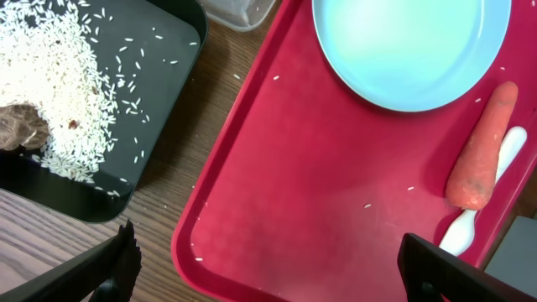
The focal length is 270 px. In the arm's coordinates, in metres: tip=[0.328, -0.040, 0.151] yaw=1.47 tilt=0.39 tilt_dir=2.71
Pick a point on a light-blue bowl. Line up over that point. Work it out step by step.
Light-blue bowl: at (411, 49)
Going straight down, the gripper lands at: (245, 172)
Gap right in the image ≈ 0.158 m
Gap up in the image ≈ 0.117 m
Image right, in the arm's axes = (cos(yaw), sin(yaw)) = (cos(1.47), sin(1.47)) = (0.101, 0.995)
Image up, in the arm's axes = (-sin(yaw), cos(yaw)) = (-0.995, 0.101)
Move = gap right * image right + gap up * image up = 0.158 * (0.101, 0.995) + 0.117 * (-0.995, 0.101) = (-0.100, 0.169) m
Target = tip + move = (0.328, -0.040) + (-0.100, 0.169) = (0.228, 0.129) m
Distance to move = sqrt((-0.100)^2 + 0.169^2) = 0.196 m
Already lined up (within 0.02 m)? 0.196 >= 0.02, so no
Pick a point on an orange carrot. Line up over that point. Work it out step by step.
Orange carrot: at (472, 177)
Going straight down, the gripper lands at: (245, 172)
Gap right in the image ≈ 0.210 m
Gap up in the image ≈ -0.003 m
Image right, in the arm's axes = (cos(yaw), sin(yaw)) = (cos(1.47), sin(1.47)) = (0.101, 0.995)
Image up, in the arm's axes = (-sin(yaw), cos(yaw)) = (-0.995, 0.101)
Move = gap right * image right + gap up * image up = 0.210 * (0.101, 0.995) + (-0.003) * (-0.995, 0.101) = (0.024, 0.209) m
Target = tip + move = (0.328, -0.040) + (0.024, 0.209) = (0.352, 0.169) m
Distance to move = sqrt(0.024^2 + 0.209^2) = 0.210 m
Already lined up (within 0.02 m)? 0.210 >= 0.02, so no
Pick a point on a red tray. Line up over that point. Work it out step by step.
Red tray: at (320, 154)
Going straight down, the gripper lands at: (245, 172)
Gap right in the image ≈ 0.072 m
Gap up in the image ≈ 0.016 m
Image right, in the arm's axes = (cos(yaw), sin(yaw)) = (cos(1.47), sin(1.47)) = (0.101, 0.995)
Image up, in the arm's axes = (-sin(yaw), cos(yaw)) = (-0.995, 0.101)
Move = gap right * image right + gap up * image up = 0.072 * (0.101, 0.995) + 0.016 * (-0.995, 0.101) = (-0.009, 0.073) m
Target = tip + move = (0.328, -0.040) + (-0.009, 0.073) = (0.319, 0.033) m
Distance to move = sqrt((-0.009)^2 + 0.073^2) = 0.074 m
Already lined up (within 0.02 m)? 0.074 >= 0.02, so no
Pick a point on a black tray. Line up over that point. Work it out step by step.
Black tray: at (176, 17)
Going straight down, the gripper lands at: (245, 172)
Gap right in the image ≈ -0.059 m
Gap up in the image ≈ 0.134 m
Image right, in the arm's axes = (cos(yaw), sin(yaw)) = (cos(1.47), sin(1.47)) = (0.101, 0.995)
Image up, in the arm's axes = (-sin(yaw), cos(yaw)) = (-0.995, 0.101)
Move = gap right * image right + gap up * image up = -0.059 * (0.101, 0.995) + 0.134 * (-0.995, 0.101) = (-0.139, -0.045) m
Target = tip + move = (0.328, -0.040) + (-0.139, -0.045) = (0.189, -0.085) m
Distance to move = sqrt((-0.139)^2 + (-0.045)^2) = 0.146 m
Already lined up (within 0.02 m)? 0.146 >= 0.02, so no
